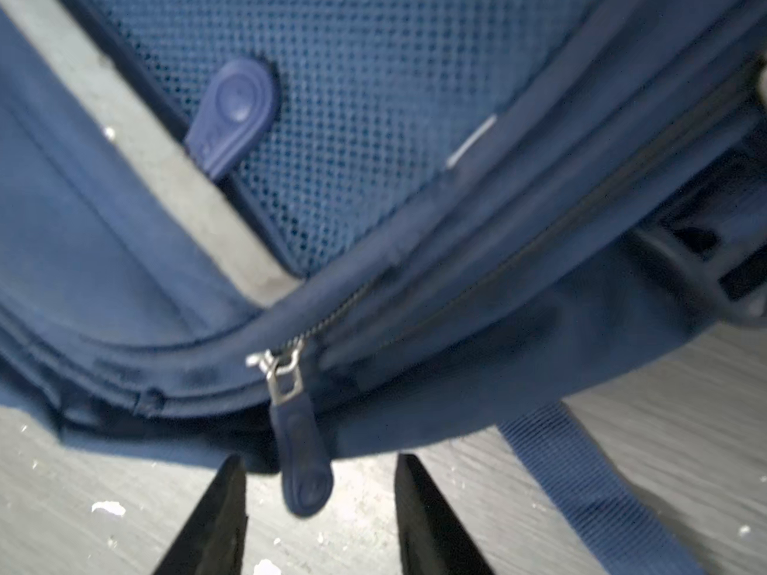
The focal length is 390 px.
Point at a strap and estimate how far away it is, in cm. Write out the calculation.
Location: (653, 569)
Edge pixels: (580, 537), (632, 493)
Span in the image = √((632 − 580)² + (537 − 493)²) = 68 px
Real span ≈ 2.3 cm
Distance = focal length × real span / span in the image = 390 × 2.3 / 68 = 13.2 cm
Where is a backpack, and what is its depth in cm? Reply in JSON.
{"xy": [283, 182], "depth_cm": 7.2}
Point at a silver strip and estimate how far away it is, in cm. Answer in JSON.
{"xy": [190, 196], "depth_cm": 7.3}
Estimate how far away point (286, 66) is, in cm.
6.9
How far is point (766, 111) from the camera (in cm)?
7.6
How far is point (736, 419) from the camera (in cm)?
12.9
